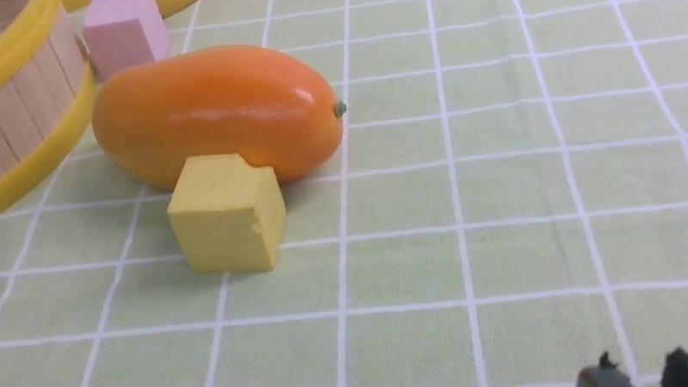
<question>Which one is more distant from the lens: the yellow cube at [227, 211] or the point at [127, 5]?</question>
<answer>the point at [127, 5]</answer>
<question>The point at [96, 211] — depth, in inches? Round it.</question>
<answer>15 in</answer>
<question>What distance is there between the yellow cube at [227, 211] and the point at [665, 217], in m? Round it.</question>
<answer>0.17 m</answer>
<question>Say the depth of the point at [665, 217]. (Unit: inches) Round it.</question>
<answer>12 in</answer>
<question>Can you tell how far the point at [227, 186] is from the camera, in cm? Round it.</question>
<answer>32 cm</answer>
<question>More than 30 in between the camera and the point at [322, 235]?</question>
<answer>no</answer>
